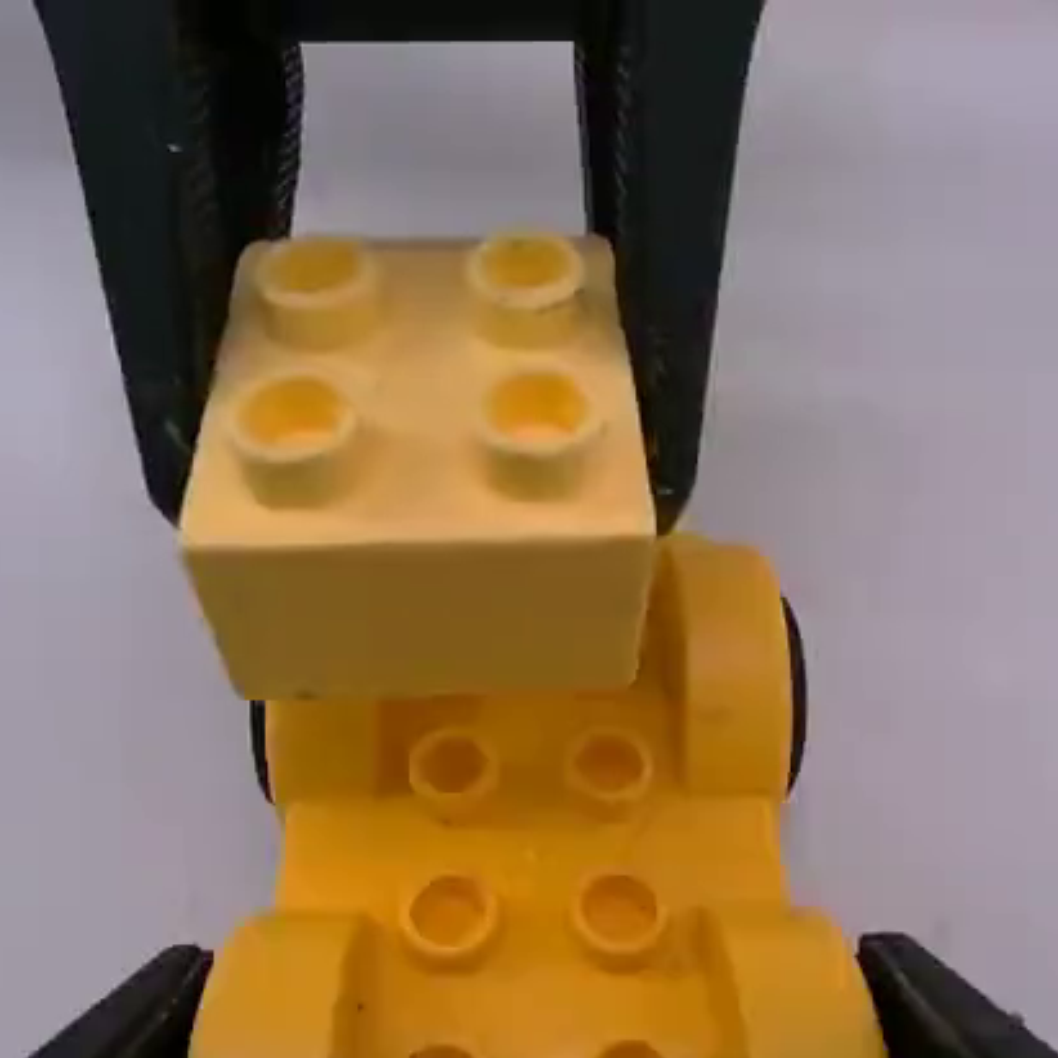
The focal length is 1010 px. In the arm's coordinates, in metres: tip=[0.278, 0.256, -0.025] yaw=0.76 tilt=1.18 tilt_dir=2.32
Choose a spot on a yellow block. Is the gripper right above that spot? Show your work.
Yellow block: pixel (420, 503)
Spot straight below the gripper: (543, 999)
Error right in the picture ≈ -0.010 m
Error up in the picture ≈ 0.017 m
Picture right, in the arm's axes = (cos(yaw), sin(yaw)) = (cos(0.76), sin(0.76)) = (0.725, 0.689)
Picture up, in the arm's axes = (-sin(yaw), cos(yaw)) = (-0.689, 0.725)
Move = error right × picture right + error up × picture up = -0.010 × (0.725, 0.689) + 0.017 × (-0.689, 0.725) = (-0.019, 0.005) m
Target = tip + move = (0.278, 0.256) + (-0.019, 0.005) = (0.259, 0.261) m
Length of the move = √((-0.019)² + 0.005²) = 0.01965 m
Lined up (within 0.02 m)? 0.01965 < 0.02, so yes
